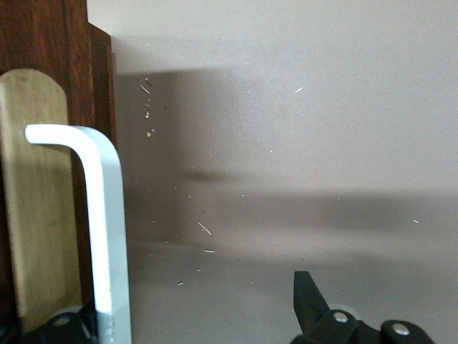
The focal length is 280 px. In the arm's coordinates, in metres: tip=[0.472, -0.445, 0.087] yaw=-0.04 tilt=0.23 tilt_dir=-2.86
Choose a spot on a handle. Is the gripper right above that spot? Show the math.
Handle: pixel (107, 215)
Where the gripper would land: (242, 225)
Error right in the picture: about -0.027 m
Error up in the picture: about 0.055 m
Picture right, in the arm's axes = (cos(yaw), sin(yaw)) = (cos(-0.04), sin(-0.04)) = (0.999, -0.040)
Picture up, in the arm's axes = (-sin(yaw), cos(yaw)) = (0.040, 0.999)
Move = error right * picture right + error up * picture up = -0.027 * (0.999, -0.040) + 0.055 * (0.040, 0.999) = (-0.025, 0.056) m
Goal = tip + move = (0.472, -0.445) + (-0.025, 0.056) = (0.447, -0.389) m
Length of the move = sqrt((-0.025)^2 + 0.056^2) = 0.061 m
Lined up (within 0.02 m)? 0.061 >= 0.02, so no
